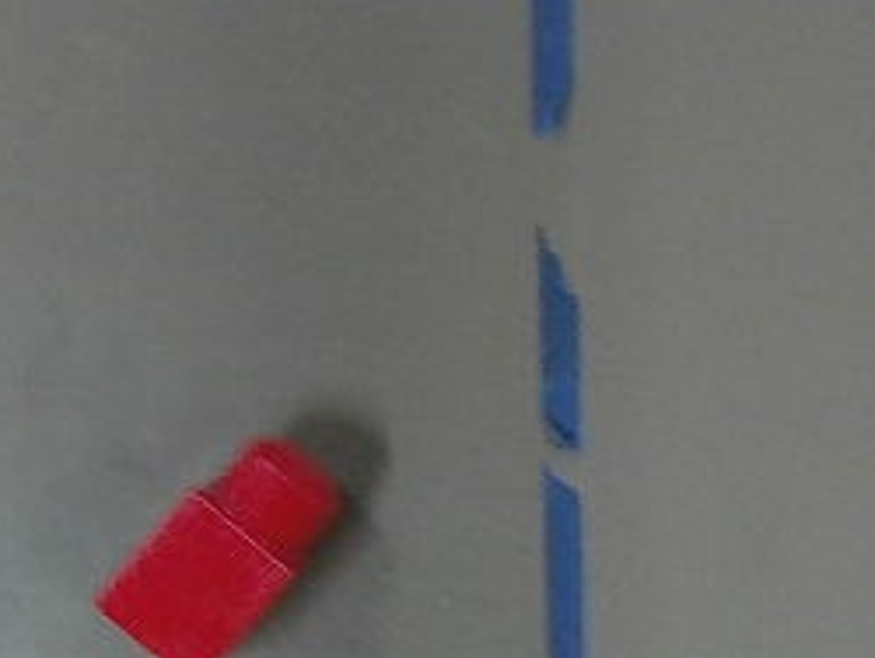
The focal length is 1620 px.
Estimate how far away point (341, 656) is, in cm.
41.6
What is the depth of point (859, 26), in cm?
40.2
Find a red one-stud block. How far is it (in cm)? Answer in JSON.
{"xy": [218, 565], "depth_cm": 38.2}
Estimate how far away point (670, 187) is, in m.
0.405
